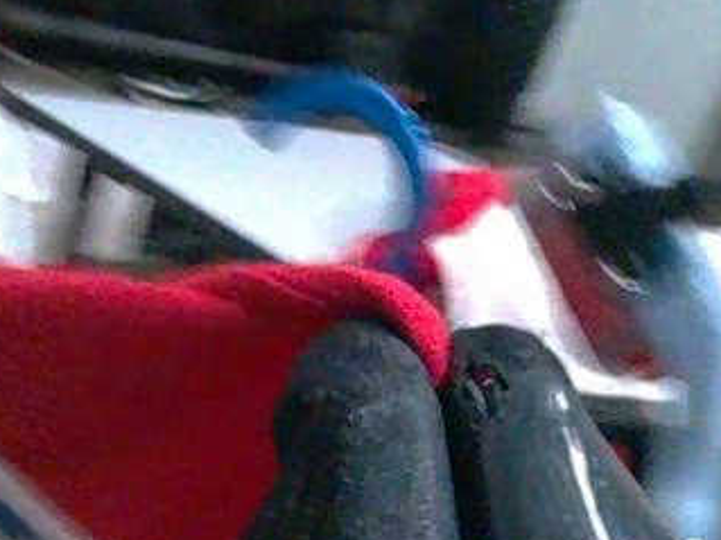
please estimate depth for the spot at pixel (107, 351) Answer: Depth: 4.8 inches.
The spot at pixel (265, 532) nearer to the lens than the spot at pixel (419, 308)? Return a boolean. Answer: true
Estimate, in the real 3D scene, the distance from the spot at pixel (107, 351) to the spot at pixel (437, 376). Answer: Somewhere around 2.2 inches.
Work out how far the spot at pixel (233, 220) is from the spot at pixel (435, 518). Answer: Looks like 23.1 inches.
From the camera, how far is the spot at pixel (435, 518)? Answer: The spot at pixel (435, 518) sits about 2.5 inches away.
Range to the spot at pixel (233, 220)? Answer: 25.2 inches, roughly.
Depth to the spot at pixel (331, 385), please. Answer: Depth: 2.9 inches.
